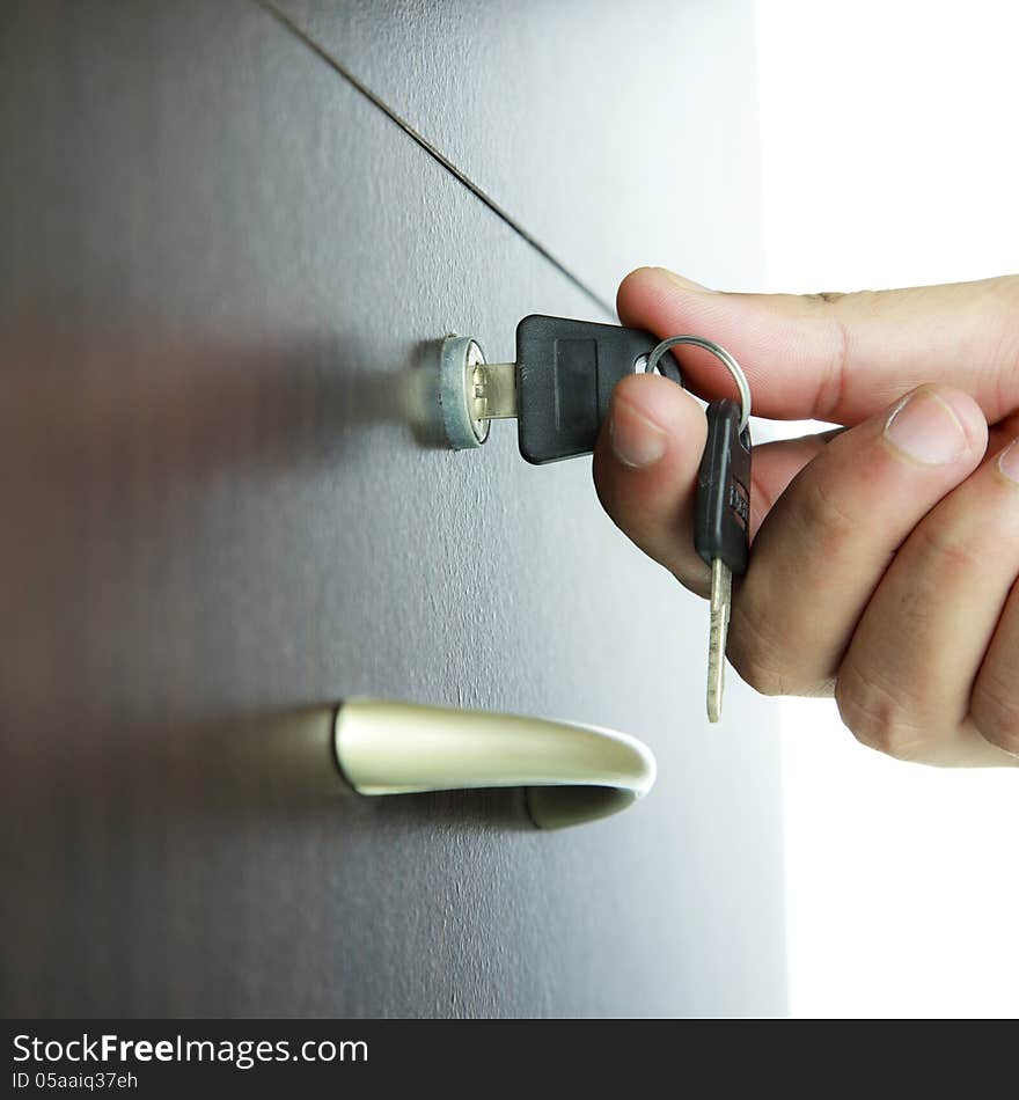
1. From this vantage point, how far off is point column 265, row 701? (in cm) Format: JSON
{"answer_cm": 25.0}
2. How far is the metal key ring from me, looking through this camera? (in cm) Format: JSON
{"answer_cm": 35.2}
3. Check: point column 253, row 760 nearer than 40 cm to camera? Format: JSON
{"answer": true}
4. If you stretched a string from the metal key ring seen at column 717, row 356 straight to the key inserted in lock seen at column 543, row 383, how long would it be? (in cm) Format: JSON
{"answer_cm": 5.0}
